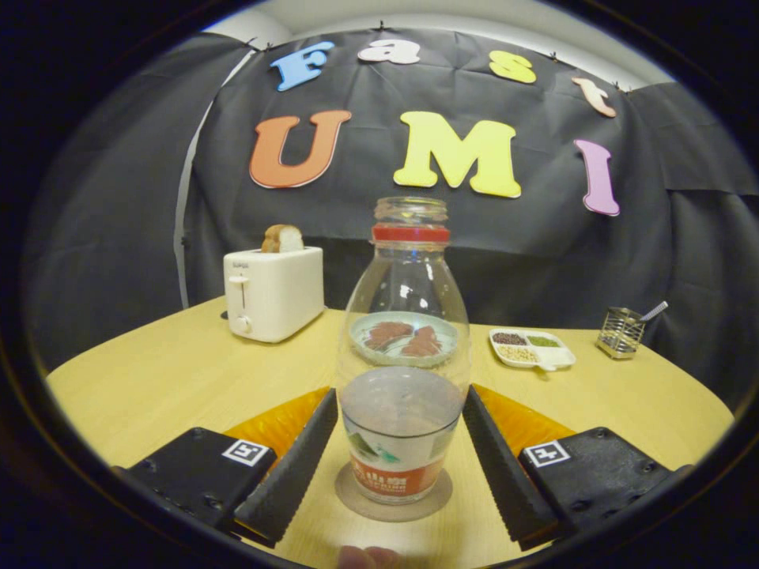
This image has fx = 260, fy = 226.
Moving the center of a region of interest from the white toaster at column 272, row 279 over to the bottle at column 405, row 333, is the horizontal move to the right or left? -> right
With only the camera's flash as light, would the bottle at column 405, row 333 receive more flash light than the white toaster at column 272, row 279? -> yes
